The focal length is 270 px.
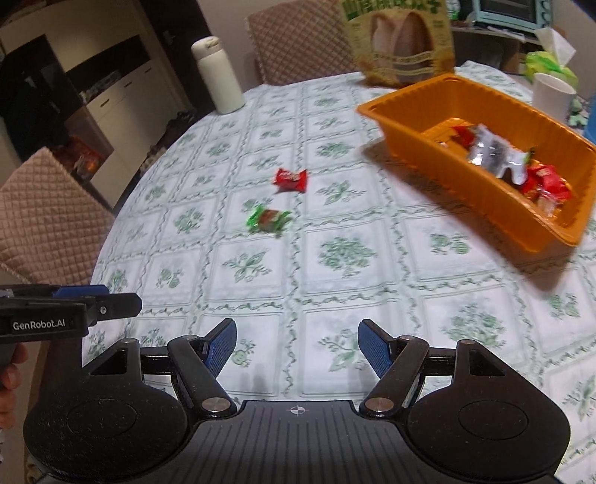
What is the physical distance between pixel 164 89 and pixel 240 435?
10.904ft

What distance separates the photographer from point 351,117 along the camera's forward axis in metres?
0.41

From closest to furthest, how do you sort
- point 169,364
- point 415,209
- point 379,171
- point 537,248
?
point 169,364 < point 537,248 < point 415,209 < point 379,171

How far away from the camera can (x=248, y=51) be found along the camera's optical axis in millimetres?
1102

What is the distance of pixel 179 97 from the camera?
2.62 metres

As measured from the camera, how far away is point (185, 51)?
2.23m

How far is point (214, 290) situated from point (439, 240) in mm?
226

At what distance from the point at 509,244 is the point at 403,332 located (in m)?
0.14

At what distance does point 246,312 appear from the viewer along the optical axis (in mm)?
249

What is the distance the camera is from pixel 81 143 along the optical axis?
156.0 cm

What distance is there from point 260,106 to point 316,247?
0.40m

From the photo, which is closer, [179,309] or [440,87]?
[179,309]

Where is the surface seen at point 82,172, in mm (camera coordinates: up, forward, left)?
(666, 1623, 1678)

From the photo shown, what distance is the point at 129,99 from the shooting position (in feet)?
6.22

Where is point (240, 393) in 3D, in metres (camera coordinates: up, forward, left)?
(-0.111, 0.205, 0.046)

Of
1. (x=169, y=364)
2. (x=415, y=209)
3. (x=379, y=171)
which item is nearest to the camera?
(x=169, y=364)

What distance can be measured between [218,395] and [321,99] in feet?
1.76

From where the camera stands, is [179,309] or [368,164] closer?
[179,309]

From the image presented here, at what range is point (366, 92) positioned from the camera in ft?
1.49

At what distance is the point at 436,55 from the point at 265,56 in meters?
0.87

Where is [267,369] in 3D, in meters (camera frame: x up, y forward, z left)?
(-0.091, 0.212, 0.024)

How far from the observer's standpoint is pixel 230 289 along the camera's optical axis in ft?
0.88
